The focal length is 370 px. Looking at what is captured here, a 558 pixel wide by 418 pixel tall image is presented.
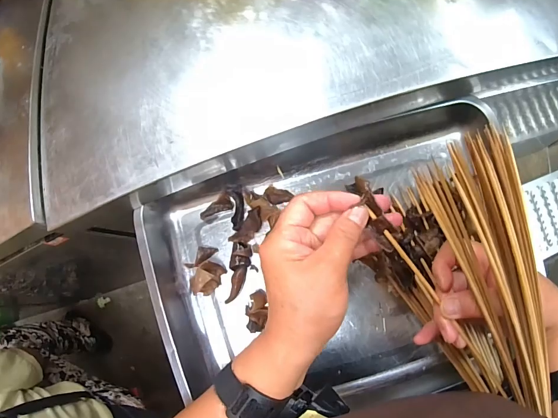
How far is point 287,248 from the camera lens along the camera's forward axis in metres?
0.248

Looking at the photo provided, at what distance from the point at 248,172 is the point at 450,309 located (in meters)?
0.256

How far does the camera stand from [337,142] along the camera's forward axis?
38.6cm

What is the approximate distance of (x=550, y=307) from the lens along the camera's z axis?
21.8 centimetres

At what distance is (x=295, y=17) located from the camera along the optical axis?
30.4 cm

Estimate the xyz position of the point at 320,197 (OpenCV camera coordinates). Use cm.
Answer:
(3.0, -0.8, 26.3)

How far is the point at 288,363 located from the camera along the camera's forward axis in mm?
239

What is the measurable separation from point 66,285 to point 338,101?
3.656 ft

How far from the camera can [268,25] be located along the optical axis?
30.9cm

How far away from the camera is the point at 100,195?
0.328 metres

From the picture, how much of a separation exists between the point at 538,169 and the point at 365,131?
0.949 m

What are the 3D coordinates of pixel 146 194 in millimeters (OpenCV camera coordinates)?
(-140, -15, 370)

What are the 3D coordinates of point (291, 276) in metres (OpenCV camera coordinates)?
(0.008, 0.044, 0.238)

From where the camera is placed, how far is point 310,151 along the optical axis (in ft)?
1.286

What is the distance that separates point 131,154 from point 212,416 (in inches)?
9.36

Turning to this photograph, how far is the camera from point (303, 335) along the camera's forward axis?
23.6 cm
